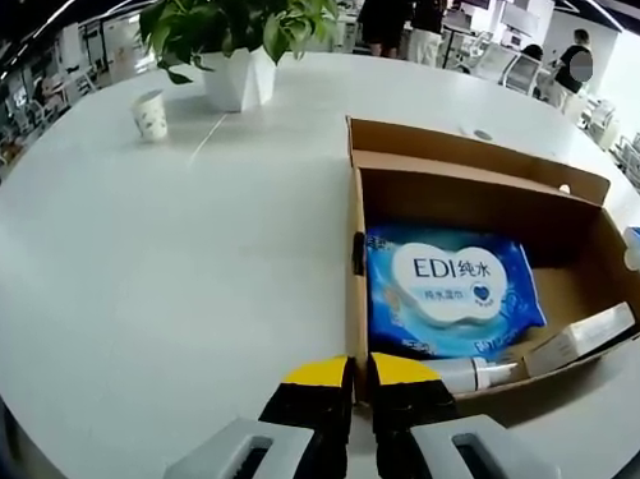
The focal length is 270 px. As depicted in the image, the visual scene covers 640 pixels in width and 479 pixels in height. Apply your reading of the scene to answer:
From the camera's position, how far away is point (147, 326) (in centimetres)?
20.1

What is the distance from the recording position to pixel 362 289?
0.13 m

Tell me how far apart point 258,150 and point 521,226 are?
13.72 inches

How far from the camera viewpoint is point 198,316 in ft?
0.69

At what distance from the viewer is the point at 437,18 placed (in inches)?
69.24

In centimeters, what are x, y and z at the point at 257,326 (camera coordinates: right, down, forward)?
(-5.2, 6.9, 20.7)

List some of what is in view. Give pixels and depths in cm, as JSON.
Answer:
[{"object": "open cardboard shoe box", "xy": [583, 220], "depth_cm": 19.0}, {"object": "paper cup", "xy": [148, 114], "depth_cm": 36.2}, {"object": "white tube", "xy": [474, 373], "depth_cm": 14.5}, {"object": "potted plant", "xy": [244, 22], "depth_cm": 30.2}, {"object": "blue wipes pack", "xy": [455, 290], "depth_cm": 18.8}, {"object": "long white carton", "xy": [583, 335], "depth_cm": 11.6}]

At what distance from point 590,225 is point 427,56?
9.198 feet

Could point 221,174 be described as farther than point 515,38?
No

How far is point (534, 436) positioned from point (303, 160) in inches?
15.88

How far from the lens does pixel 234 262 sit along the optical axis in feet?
0.81

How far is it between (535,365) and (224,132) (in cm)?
51.4

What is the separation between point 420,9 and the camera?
1748 mm

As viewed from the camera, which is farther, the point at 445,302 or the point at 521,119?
the point at 521,119

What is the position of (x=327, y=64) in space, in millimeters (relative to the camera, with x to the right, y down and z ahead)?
(4, -531, 698)

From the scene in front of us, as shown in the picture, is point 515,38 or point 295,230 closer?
point 295,230

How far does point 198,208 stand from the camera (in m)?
0.29

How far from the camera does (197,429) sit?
0.490ft
